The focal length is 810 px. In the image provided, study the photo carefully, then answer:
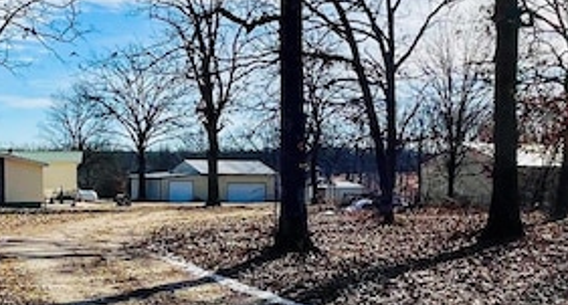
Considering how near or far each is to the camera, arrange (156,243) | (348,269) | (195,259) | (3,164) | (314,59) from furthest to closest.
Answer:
(3,164) → (314,59) → (156,243) → (195,259) → (348,269)

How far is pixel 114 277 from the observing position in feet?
34.1

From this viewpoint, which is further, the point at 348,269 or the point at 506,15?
the point at 506,15

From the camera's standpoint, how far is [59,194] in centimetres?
4961

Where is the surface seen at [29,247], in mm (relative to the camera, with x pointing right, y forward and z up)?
(-4558, 14859, -1682)

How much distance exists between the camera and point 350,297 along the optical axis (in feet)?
27.8

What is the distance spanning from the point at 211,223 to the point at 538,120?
8532mm

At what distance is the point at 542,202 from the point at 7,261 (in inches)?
1338

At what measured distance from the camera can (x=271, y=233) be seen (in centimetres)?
1550

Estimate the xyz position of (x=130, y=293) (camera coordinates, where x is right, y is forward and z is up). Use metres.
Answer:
(-1.66, 9.03, -1.52)

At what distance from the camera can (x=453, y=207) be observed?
2986 centimetres

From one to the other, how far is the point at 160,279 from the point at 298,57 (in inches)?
151

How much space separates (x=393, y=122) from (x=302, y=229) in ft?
31.3

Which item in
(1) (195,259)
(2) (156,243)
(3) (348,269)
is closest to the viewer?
(3) (348,269)

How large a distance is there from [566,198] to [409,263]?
13273 mm

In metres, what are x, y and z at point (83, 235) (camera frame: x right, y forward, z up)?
(-4.38, 18.14, -1.79)

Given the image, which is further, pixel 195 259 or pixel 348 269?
pixel 195 259

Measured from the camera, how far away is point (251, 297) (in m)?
8.69

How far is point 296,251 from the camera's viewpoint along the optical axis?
11.8m

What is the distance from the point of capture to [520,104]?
18943mm

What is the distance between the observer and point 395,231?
16.3 meters

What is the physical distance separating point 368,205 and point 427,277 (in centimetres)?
2706
